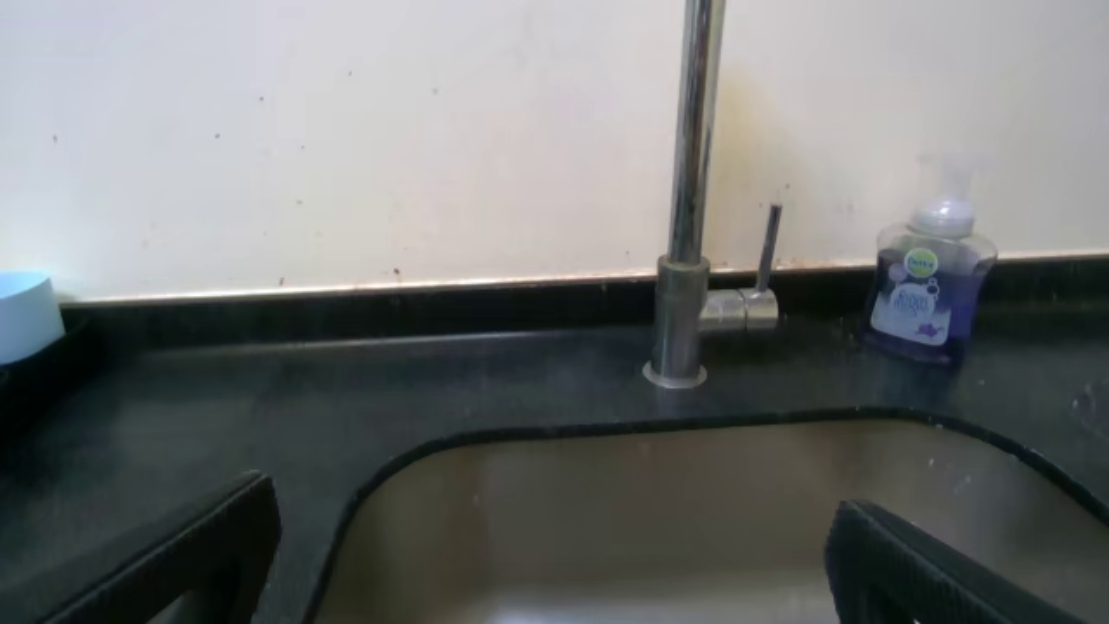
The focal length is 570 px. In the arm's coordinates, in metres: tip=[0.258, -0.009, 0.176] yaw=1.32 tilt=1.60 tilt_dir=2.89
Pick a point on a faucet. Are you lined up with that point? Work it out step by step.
Faucet: at (695, 312)
Going straight down, the gripper lands: below the picture
Offset right in the picture ≈ 0.097 m
Offset up in the picture ≈ 0.330 m
Picture right, in the arm's axes = (cos(yaw), sin(yaw)) = (cos(1.32), sin(1.32)) = (0.248, 0.969)
Picture up, in the arm's axes = (-sin(yaw), cos(yaw)) = (-0.969, 0.248)
Move = offset right × picture right + offset up × picture up = 0.097 × (0.248, 0.969) + 0.330 × (-0.969, 0.248) = (-0.296, 0.176) m
New position = tip + move = (0.258, -0.009) + (-0.296, 0.176) = (-0.038, 0.167) m
Length of the move = √((-0.296)² + 0.176²) = 0.344 m
Lined up (within 0.02 m)? 0.344 ≥ 0.02, so no
